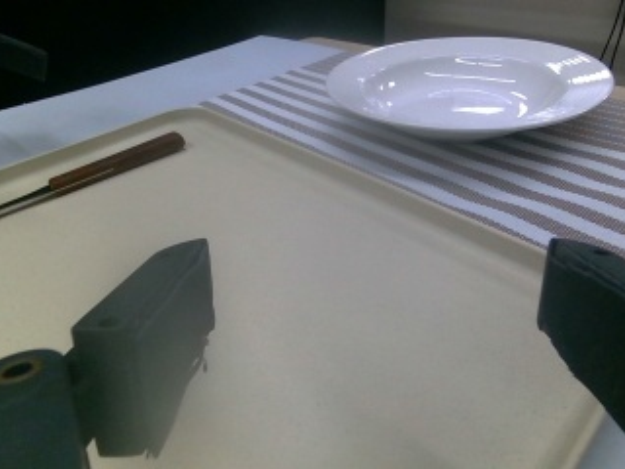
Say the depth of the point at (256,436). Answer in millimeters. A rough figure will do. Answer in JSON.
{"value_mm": 147}
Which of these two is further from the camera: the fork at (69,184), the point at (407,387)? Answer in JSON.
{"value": "fork at (69,184)"}
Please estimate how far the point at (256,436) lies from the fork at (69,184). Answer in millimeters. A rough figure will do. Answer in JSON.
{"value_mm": 242}
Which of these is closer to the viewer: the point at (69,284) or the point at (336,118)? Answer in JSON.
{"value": "point at (69,284)"}
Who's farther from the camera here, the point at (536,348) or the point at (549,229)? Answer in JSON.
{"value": "point at (549,229)"}
